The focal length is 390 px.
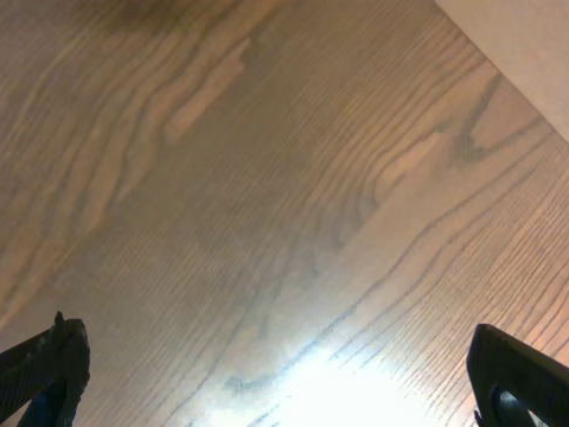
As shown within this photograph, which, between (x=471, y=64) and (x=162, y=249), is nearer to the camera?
(x=162, y=249)

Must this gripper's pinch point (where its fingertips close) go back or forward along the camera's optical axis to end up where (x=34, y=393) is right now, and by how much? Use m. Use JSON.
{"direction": "back", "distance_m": 0.020}

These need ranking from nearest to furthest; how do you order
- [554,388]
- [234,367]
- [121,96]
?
[554,388], [121,96], [234,367]

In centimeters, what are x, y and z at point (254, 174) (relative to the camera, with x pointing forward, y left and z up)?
(35.4, 2.8, 3.5)

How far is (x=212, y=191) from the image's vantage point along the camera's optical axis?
34.9 centimetres

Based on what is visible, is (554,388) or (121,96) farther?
(121,96)

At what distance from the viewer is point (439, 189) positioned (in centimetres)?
38.0

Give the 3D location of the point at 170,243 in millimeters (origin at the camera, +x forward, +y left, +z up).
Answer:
(344, 103, -27)

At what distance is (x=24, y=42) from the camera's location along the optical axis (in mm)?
321

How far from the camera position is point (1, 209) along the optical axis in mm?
322

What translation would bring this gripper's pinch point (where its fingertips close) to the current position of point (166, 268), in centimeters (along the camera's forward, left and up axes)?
(24.9, 10.4, -1.5)

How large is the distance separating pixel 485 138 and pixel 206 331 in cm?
33.0

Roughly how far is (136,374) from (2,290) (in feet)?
0.448

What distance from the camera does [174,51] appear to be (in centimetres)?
34.0

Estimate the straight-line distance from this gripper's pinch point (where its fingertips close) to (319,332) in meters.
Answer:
0.285

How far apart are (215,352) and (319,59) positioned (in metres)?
0.289

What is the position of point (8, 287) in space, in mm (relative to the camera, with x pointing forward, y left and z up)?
(325, 238, -64)

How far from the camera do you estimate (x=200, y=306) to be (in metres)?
0.350

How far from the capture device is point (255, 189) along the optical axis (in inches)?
13.94

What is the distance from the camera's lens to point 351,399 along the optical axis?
37.3 centimetres

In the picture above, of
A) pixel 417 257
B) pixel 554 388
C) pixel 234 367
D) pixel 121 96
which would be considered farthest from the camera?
pixel 417 257

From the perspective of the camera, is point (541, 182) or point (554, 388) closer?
point (554, 388)

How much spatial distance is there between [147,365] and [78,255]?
11.6 centimetres

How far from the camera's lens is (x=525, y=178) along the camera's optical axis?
0.393m

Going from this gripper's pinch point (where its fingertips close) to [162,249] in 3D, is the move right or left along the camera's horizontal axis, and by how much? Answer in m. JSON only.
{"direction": "left", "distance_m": 0.107}

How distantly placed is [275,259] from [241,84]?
0.163 metres

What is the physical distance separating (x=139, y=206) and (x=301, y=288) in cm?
16.6
